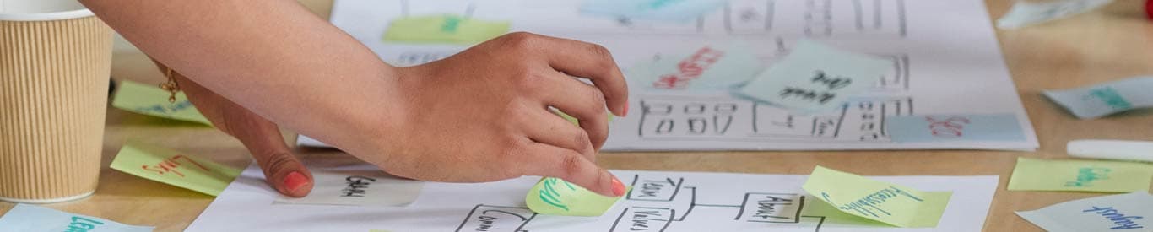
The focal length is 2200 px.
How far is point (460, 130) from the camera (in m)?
0.957
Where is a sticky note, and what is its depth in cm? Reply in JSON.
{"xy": [815, 78], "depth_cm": 132.3}
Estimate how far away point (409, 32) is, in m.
1.438
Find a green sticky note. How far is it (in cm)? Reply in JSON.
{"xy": [174, 169], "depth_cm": 113.7}
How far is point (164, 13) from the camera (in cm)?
87.8
